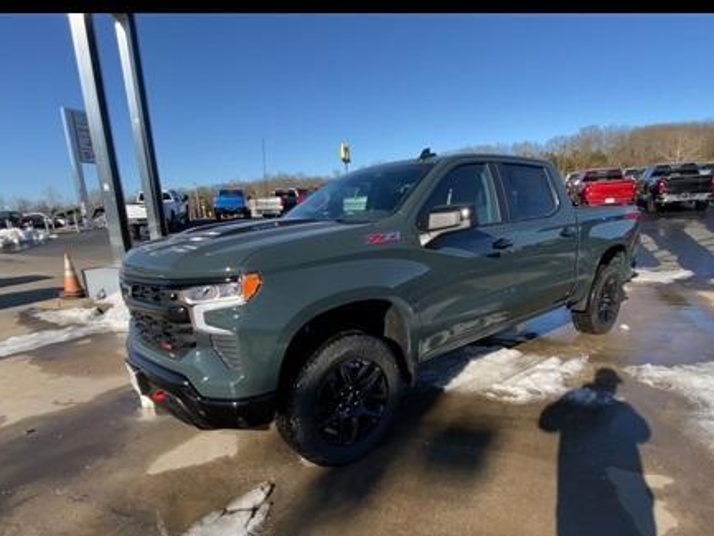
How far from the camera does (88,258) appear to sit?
1595 centimetres

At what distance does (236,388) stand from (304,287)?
2.03ft

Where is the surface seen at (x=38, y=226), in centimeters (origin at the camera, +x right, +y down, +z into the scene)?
(-2562, -318, 4019)

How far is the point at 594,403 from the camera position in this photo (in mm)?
3461

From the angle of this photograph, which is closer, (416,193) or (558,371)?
(416,193)

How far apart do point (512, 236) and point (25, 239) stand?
2520 cm

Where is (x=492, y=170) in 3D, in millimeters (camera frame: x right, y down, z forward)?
(1106, -781, 3882)

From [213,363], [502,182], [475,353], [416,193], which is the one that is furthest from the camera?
[475,353]

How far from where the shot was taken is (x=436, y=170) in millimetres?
3439

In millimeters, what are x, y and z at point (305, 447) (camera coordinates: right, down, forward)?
(-292, 1041, 2674)

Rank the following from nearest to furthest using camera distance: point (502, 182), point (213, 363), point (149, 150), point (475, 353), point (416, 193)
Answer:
point (213, 363) → point (416, 193) → point (502, 182) → point (475, 353) → point (149, 150)

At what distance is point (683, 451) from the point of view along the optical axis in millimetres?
2763

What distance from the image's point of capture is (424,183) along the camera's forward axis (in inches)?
131

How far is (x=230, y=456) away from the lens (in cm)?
314

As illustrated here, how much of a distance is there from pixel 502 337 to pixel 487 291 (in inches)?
72.8

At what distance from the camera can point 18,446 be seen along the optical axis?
3.55m

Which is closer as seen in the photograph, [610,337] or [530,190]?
[530,190]

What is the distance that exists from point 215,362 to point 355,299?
0.84 meters

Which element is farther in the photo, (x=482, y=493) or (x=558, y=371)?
(x=558, y=371)

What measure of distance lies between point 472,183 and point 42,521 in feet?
11.6

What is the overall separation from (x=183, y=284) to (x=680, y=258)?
36.5 feet

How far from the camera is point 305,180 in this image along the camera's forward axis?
70.1 m

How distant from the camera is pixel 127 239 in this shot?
781 cm
